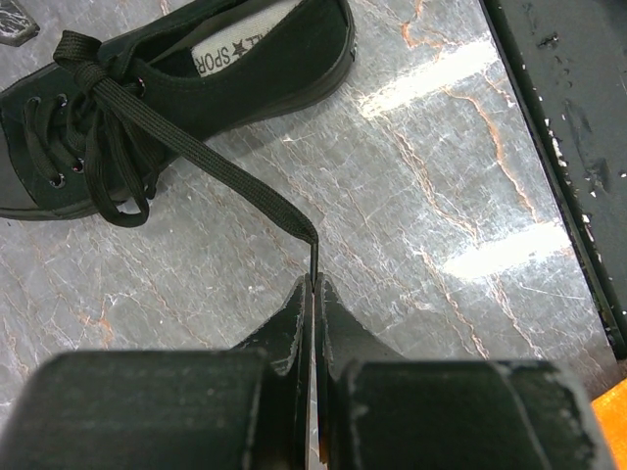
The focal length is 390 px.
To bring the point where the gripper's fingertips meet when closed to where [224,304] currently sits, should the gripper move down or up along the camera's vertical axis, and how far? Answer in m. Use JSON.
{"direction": "down", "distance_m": 0.025}

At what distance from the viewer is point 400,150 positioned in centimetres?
21.7

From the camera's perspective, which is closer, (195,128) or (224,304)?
(195,128)

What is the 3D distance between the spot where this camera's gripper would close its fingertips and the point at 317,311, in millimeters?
41

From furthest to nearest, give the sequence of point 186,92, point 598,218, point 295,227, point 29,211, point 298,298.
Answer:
point 29,211
point 598,218
point 186,92
point 295,227
point 298,298

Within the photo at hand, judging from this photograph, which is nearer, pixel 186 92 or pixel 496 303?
pixel 186 92

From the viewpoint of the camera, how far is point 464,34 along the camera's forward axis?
0.669 feet

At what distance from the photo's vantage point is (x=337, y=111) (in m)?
0.22

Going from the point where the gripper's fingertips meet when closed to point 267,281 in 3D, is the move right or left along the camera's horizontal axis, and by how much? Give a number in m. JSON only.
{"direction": "left", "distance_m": 0.030}

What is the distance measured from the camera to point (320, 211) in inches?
9.06

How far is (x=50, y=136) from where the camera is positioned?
8.16 inches

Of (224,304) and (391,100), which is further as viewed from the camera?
(224,304)

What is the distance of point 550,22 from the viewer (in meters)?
0.19

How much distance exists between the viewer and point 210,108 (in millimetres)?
184

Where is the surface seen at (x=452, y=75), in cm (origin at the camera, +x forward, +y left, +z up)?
(20.8, -7.2, 8.7)

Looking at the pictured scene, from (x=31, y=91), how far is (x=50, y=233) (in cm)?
10.0

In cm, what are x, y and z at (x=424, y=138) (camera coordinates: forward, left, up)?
(21.4, -5.9, 5.5)

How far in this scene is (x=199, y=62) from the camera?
0.22 metres

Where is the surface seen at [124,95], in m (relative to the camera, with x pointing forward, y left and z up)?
(0.164, 0.084, 0.061)

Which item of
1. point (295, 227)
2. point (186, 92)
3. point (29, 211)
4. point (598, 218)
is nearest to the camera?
point (295, 227)

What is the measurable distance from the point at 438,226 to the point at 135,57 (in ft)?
0.57

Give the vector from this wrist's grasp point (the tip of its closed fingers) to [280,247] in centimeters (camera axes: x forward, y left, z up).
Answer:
(8.8, 2.2, 1.2)

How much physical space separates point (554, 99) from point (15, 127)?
0.968ft

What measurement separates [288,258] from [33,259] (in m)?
0.19

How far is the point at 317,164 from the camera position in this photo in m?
0.23

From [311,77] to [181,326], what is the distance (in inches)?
7.03

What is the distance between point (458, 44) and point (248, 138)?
5.09 inches
